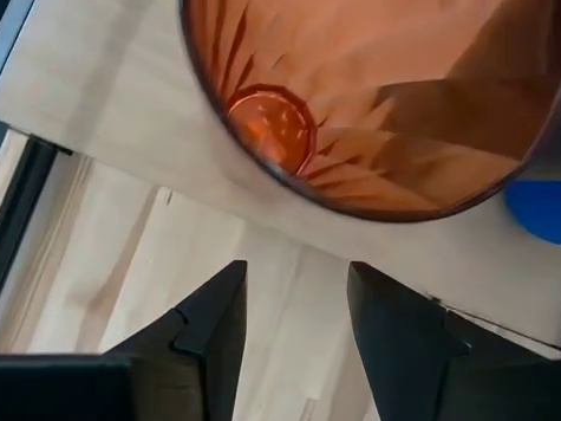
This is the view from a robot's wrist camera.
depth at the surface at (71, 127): 0.21 metres
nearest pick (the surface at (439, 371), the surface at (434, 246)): the surface at (439, 371)
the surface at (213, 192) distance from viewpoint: 0.23 metres
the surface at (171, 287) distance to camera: 0.36 metres
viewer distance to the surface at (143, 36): 0.21 metres
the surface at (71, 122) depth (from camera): 0.21 metres
